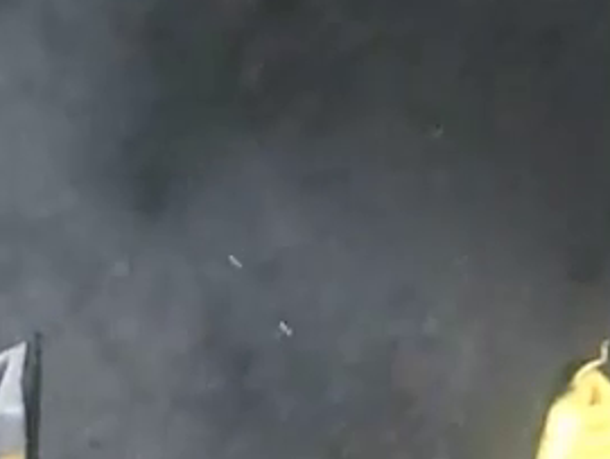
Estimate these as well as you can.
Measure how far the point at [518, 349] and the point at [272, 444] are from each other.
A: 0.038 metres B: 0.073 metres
A: 0.038 metres
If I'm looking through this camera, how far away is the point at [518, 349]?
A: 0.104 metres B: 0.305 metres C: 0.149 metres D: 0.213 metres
C: 0.149 metres
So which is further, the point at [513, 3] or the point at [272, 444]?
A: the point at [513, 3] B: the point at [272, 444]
B: the point at [272, 444]
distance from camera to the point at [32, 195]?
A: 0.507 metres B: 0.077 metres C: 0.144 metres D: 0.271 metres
C: 0.144 metres
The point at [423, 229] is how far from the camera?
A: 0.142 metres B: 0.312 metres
A: 0.142 metres
